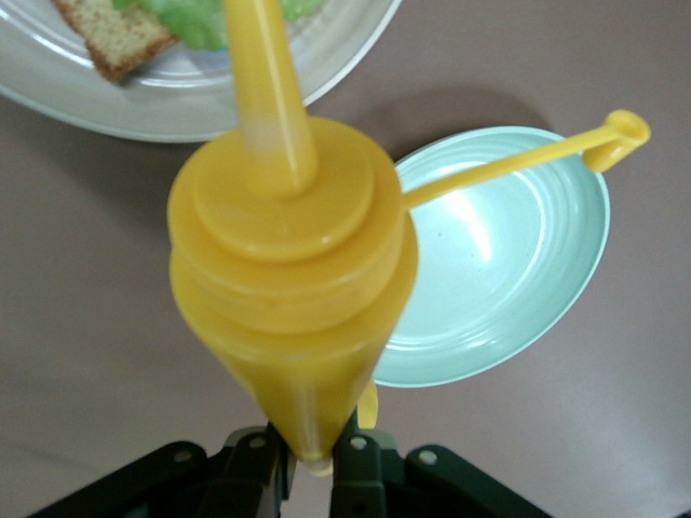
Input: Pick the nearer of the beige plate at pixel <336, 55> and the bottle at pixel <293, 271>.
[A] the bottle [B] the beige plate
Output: [A] the bottle
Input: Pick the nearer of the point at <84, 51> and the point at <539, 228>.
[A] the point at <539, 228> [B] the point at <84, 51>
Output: [B] the point at <84, 51>
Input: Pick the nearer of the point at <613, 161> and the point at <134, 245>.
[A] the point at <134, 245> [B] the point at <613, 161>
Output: [B] the point at <613, 161>
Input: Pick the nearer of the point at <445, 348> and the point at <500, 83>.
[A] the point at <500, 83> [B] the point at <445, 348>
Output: [A] the point at <500, 83>
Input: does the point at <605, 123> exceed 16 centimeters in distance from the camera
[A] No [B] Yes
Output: [B] Yes
